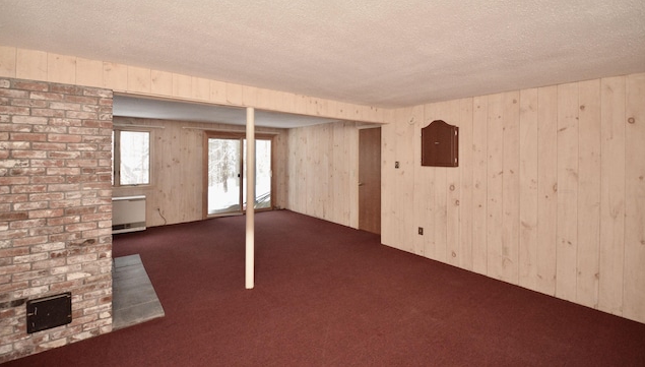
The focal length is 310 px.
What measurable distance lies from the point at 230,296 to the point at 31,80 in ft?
8.24

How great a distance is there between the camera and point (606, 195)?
302cm

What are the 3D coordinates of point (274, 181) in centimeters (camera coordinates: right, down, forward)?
(-135, -6, 879)

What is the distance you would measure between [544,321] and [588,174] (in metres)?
1.51

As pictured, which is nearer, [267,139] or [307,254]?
[307,254]

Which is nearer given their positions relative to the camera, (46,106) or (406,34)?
(406,34)

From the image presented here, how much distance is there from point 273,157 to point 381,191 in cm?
414

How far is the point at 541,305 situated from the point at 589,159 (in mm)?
1540

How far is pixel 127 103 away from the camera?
474 centimetres

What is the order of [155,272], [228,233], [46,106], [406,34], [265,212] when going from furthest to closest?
1. [265,212]
2. [228,233]
3. [155,272]
4. [46,106]
5. [406,34]

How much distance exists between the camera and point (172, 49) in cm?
231

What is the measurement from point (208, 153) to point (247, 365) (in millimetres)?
6064

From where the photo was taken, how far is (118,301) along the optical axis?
10.2 feet

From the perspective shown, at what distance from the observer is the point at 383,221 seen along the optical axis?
539 cm

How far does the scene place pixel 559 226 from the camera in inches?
131

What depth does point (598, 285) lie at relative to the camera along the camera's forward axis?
307cm

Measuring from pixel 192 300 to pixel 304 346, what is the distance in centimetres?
143

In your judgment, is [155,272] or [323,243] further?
[323,243]

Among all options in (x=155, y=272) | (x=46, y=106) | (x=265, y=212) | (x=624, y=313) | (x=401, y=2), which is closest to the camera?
(x=401, y=2)

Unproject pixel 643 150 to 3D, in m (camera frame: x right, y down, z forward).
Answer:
(2.88, -0.29, 2.80)

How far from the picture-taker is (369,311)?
301 cm

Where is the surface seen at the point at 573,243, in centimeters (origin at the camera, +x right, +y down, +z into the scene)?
(259, 62, 323)

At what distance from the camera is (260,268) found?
4.16 meters
